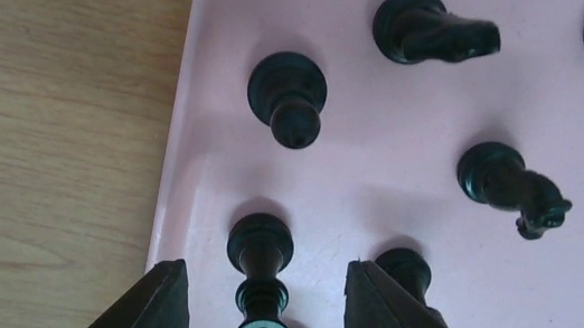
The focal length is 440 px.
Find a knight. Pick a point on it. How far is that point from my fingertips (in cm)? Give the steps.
Where the fingertips would meet: pixel (268, 287), depth: about 9.5 cm
Knight: pixel (508, 185), depth: about 10.6 cm
Forward = object depth - fingertip depth = 10.6 - 9.5 = 1.1 cm
Right of the fingertips: about 5.8 cm
Down from the fingertips: about -2.1 cm
Straight-line distance = sqrt(forward^2 + right^2 + down^2) = sqrt(1.1^2 + 5.8^2 + (-2.1)^2) = 6.3 cm
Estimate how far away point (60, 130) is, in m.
0.12
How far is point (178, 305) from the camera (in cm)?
8.6
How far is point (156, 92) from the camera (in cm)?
11.5
